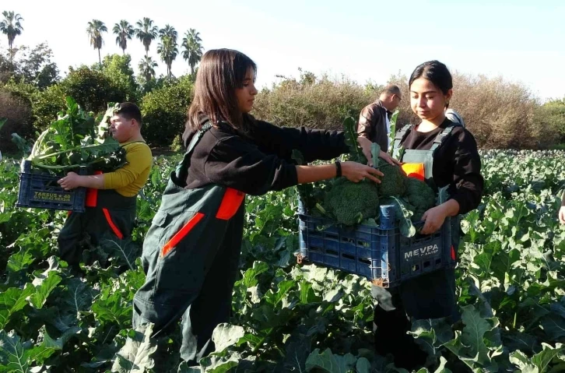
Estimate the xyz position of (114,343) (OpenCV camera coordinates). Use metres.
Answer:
(-0.98, 0.91, 2.91)

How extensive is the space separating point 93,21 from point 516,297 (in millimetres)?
82357

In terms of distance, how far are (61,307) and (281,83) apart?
80.9ft

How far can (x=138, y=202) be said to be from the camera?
21.2ft

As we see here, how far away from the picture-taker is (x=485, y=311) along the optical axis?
2.82 m

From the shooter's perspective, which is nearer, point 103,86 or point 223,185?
point 223,185

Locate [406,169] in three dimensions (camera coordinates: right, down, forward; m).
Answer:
(0.71, -0.10, 2.87)

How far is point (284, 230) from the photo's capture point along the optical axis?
5.61 meters

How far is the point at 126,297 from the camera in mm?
3662

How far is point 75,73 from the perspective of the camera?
98.7ft

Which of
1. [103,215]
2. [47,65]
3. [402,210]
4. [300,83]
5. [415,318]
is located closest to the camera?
[402,210]

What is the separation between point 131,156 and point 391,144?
9.07 ft

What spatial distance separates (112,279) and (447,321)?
8.99 feet

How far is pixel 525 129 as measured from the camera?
29.7 m

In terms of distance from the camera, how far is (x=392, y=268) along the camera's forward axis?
2277 millimetres

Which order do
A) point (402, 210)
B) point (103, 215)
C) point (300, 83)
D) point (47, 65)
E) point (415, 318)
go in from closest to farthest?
point (402, 210) < point (415, 318) < point (103, 215) < point (300, 83) < point (47, 65)

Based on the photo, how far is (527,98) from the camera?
100 feet

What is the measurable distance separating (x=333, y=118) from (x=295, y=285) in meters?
23.1

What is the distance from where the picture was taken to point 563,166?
451 inches

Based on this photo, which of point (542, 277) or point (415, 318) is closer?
point (415, 318)

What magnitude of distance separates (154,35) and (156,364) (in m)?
81.6

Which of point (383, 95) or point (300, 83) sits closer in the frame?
point (383, 95)

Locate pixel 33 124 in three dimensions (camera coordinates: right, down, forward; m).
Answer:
(-13.85, -3.43, 27.89)
